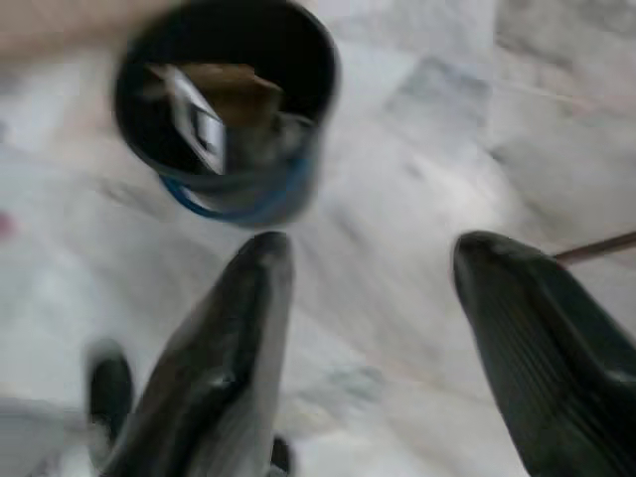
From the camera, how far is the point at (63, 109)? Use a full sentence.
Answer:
The depth of the point at (63, 109) is 0.851 metres.
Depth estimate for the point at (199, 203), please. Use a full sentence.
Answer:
Along the camera's viewing axis, the point at (199, 203) is 0.574 metres out.
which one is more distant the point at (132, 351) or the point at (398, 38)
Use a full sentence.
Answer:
Comparing how far the point at (132, 351) and the point at (398, 38) are from the camera, the farther is the point at (398, 38).
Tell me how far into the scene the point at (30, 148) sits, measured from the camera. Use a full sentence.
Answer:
The picture puts the point at (30, 148) at a depth of 0.835 metres.
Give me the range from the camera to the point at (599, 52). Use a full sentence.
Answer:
In this image, the depth of the point at (599, 52) is roughly 0.838 metres.
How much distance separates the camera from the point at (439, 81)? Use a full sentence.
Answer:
The distance from the camera to the point at (439, 81) is 0.821 metres.
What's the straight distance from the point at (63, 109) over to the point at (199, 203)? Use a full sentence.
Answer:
The distance separating the point at (63, 109) and the point at (199, 203) is roughly 0.504 metres.
